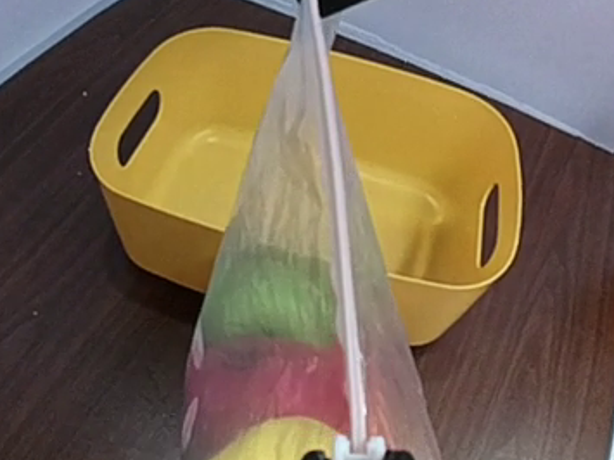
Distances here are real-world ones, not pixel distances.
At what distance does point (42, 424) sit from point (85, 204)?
0.204 meters

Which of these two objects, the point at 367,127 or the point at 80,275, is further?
the point at 367,127

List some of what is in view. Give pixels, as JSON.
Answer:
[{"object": "zipper", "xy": [336, 210]}]

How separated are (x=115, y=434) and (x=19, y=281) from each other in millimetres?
156

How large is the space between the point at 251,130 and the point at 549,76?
0.390m

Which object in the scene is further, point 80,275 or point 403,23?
point 403,23

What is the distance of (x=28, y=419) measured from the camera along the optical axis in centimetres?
38.0

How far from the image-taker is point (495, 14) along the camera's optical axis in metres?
0.648

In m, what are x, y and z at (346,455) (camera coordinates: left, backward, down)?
(-0.006, -0.093, 0.038)

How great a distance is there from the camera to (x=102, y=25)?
2.186 ft

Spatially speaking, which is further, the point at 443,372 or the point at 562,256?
the point at 562,256

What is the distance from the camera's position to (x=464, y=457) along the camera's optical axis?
402mm

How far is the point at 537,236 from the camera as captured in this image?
1.782 feet

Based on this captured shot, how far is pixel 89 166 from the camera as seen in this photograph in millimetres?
528

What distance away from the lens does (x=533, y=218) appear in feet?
1.823

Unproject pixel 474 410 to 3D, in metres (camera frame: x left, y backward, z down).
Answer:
(-0.128, -0.426, 0.143)

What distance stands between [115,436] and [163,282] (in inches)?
5.26

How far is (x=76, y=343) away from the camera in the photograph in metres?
0.422
